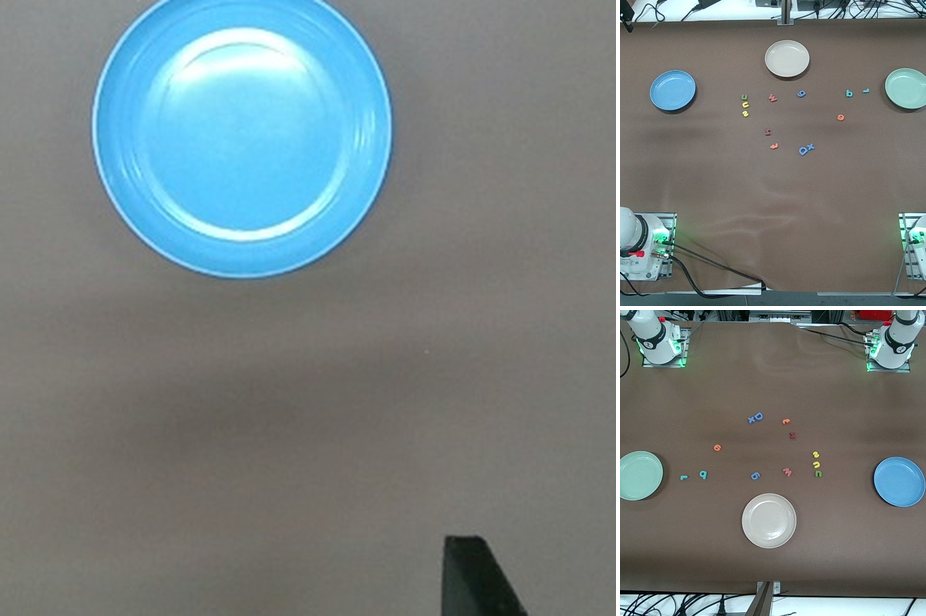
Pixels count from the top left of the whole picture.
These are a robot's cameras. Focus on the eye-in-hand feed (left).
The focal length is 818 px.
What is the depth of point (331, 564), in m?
0.617
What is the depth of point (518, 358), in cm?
58.9
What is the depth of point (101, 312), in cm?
58.3
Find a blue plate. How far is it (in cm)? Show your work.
Pixel: (244, 131)
Edge pixels: (91, 128), (394, 128)
Size in pixels = 394 - 91 = 303 px
Actual size ≈ 20.0 cm
Depth = focal length * actual size / size in pixels = 818 * 20.0 / 303 = 54.0 cm
